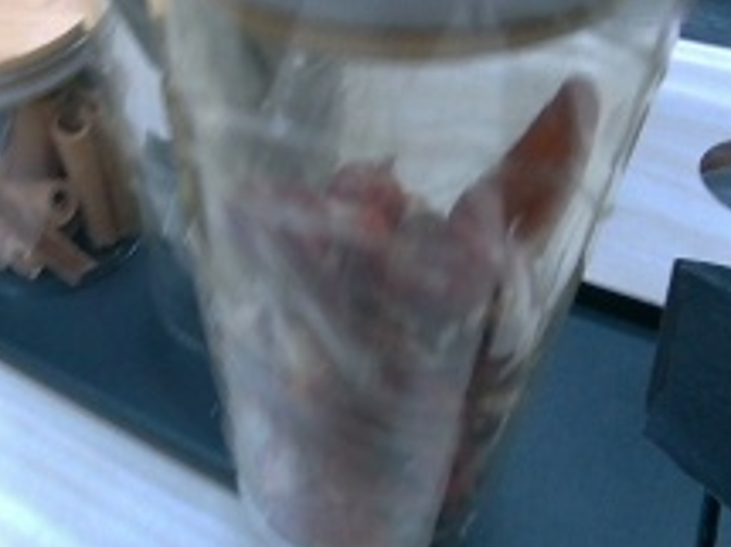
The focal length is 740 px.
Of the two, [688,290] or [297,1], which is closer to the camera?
[297,1]

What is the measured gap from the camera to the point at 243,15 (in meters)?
0.07

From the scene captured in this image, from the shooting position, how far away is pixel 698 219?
0.28 meters

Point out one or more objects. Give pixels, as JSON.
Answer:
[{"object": "tall jar", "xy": [406, 242]}]

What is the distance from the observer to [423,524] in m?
0.16

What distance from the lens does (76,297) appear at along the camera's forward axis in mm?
224

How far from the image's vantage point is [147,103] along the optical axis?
15.5 centimetres

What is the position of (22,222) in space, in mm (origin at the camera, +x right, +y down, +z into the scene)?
(-100, -15, 202)

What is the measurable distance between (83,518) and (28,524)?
0.050ft

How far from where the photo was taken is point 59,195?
203 mm

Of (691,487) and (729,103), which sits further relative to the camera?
(729,103)

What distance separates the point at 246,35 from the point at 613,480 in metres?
0.16

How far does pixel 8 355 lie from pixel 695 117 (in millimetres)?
275

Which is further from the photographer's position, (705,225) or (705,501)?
(705,225)

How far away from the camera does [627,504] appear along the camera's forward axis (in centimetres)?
19.4

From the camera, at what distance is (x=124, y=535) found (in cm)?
19.6

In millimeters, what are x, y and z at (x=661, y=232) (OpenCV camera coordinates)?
(99, -15, 276)

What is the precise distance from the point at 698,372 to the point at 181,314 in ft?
0.49
